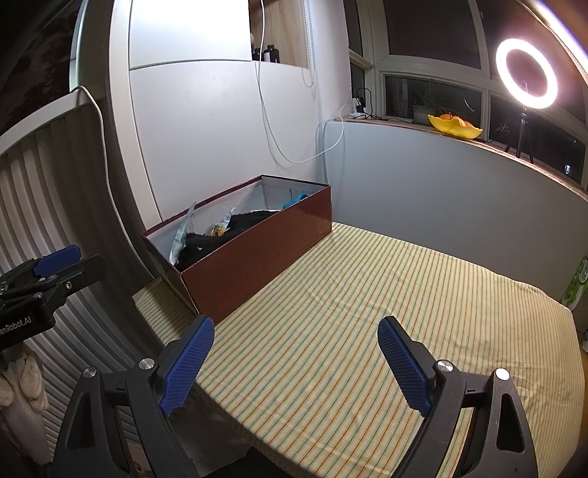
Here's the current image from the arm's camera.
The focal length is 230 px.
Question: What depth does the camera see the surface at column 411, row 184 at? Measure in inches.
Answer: About 26.1 inches

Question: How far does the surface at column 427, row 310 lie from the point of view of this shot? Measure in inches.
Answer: About 11.2 inches

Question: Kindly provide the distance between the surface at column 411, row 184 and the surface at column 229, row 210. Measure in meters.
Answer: About 0.581 meters

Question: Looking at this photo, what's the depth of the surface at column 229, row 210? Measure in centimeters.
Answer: About 47.1 centimeters

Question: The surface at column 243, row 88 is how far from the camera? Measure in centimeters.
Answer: About 41.7 centimeters

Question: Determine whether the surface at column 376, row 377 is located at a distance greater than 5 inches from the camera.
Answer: Yep

